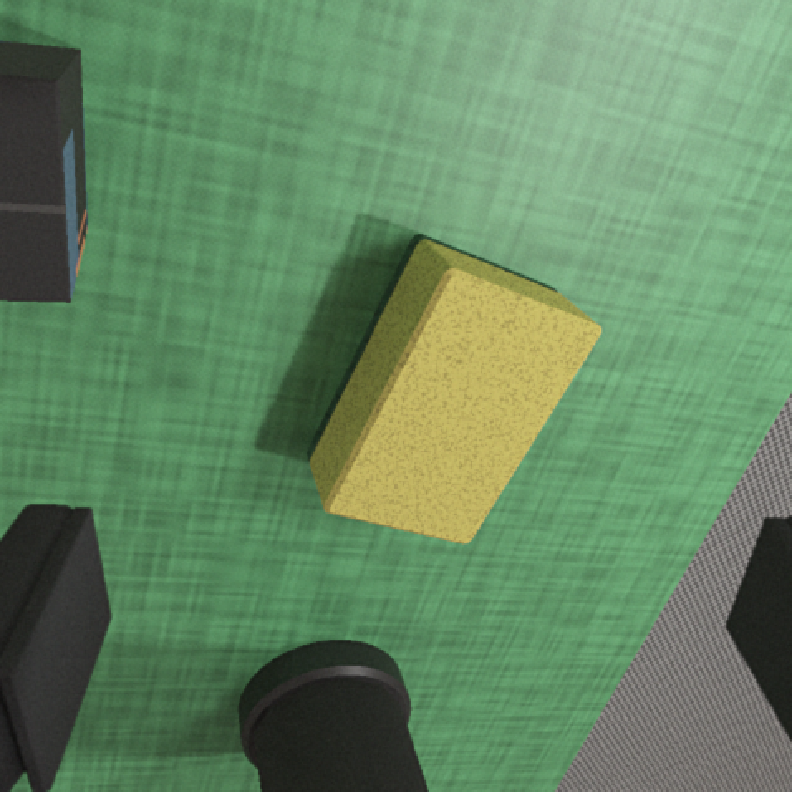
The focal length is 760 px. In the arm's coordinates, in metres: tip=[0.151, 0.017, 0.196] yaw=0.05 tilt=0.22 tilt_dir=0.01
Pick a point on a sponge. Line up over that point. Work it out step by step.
Sponge: pixel (446, 393)
Spot straight below the gripper: (240, 155)
Gap right in the picture ≈ 0.066 m
Gap up in the picture ≈ -0.078 m
Picture right, in the arm's axes = (cos(yaw), sin(yaw)) = (cos(0.05), sin(0.05)) = (0.999, 0.050)
Picture up, in the arm's axes = (-sin(yaw), cos(yaw)) = (-0.050, 0.999)
Move = gap right × picture right + gap up × picture up = 0.066 × (0.999, 0.050) + (-0.078) × (-0.050, 0.999) = (0.070, -0.075) m
Goal = tip + move = (0.151, 0.017) + (0.070, -0.075) = (0.221, -0.058) m
Length of the move = √(0.070² + (-0.075)²) = 0.103 m
Lined up before the move (within 0.02 m)? 0.103 ≥ 0.02, so no
